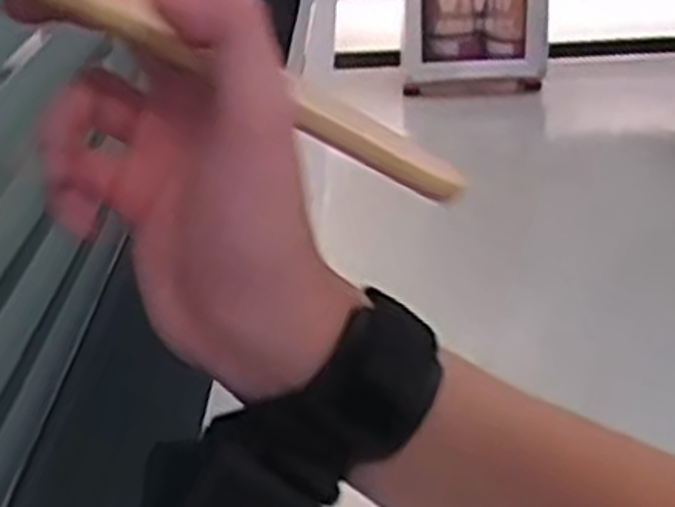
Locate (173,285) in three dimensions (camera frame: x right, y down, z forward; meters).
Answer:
(-0.047, 0.009, 0.300)

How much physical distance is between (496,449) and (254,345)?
0.294ft

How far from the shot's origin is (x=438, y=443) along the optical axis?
323mm

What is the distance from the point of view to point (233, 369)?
29.9 centimetres

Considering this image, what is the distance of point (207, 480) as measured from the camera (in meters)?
0.296

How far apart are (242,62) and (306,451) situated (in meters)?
0.116

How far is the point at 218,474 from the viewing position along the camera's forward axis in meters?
0.298

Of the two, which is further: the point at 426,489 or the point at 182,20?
the point at 426,489

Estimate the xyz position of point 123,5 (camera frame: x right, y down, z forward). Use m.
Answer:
(-0.058, -0.067, 0.282)

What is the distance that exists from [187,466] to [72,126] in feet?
0.348

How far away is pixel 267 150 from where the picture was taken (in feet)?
0.912

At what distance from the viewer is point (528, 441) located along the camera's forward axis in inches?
13.07

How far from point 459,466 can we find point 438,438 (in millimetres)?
12

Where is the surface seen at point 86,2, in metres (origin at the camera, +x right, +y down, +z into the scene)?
(-0.068, -0.068, 0.283)

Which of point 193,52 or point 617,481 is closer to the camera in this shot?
point 193,52

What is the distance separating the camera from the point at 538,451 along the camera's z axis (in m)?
0.332

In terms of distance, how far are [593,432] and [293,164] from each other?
141mm

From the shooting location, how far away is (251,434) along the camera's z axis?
32.0 cm

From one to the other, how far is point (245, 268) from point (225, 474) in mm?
63

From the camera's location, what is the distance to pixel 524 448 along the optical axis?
0.331m

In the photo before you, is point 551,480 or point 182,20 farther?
point 551,480
